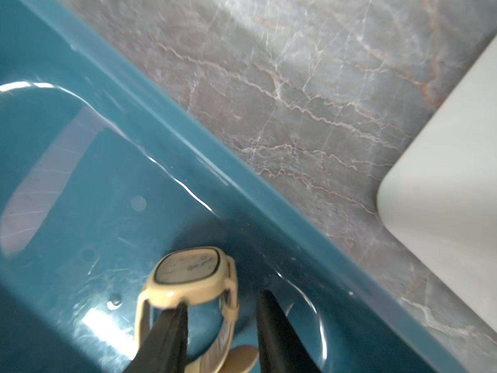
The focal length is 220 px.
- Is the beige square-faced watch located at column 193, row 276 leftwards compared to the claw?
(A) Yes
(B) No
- (A)
